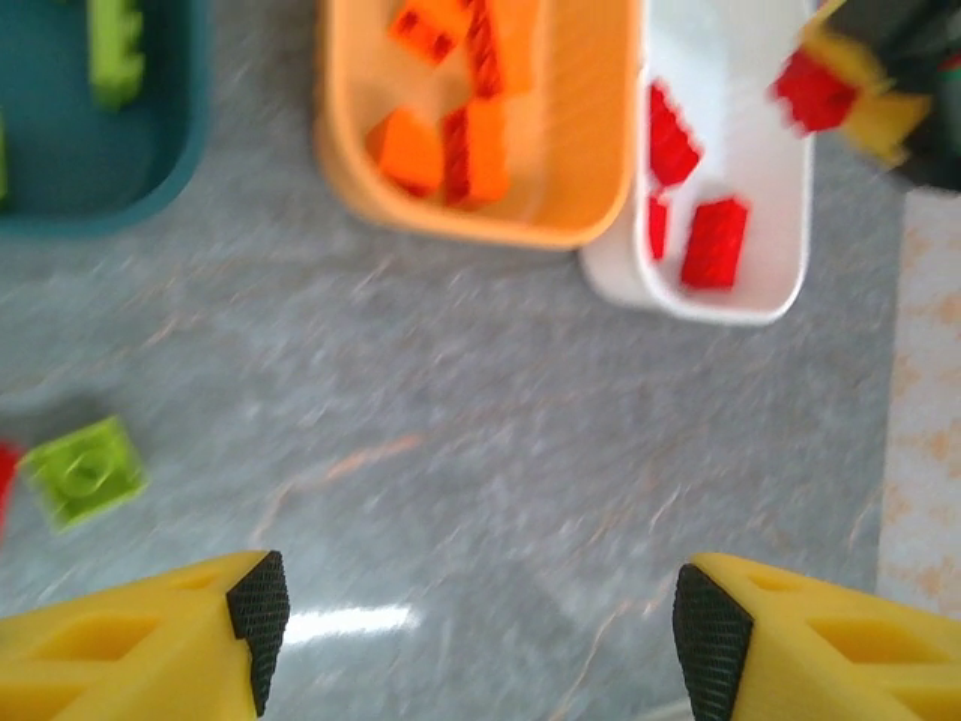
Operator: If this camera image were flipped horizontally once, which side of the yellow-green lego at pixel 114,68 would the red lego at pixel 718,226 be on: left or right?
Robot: Left.
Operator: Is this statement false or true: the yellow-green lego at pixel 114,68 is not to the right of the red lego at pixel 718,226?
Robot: True.
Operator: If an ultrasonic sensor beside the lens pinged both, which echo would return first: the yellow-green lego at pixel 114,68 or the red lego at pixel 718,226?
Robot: The yellow-green lego.
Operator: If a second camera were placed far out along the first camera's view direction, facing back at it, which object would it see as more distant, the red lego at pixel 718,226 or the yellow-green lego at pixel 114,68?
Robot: The yellow-green lego.
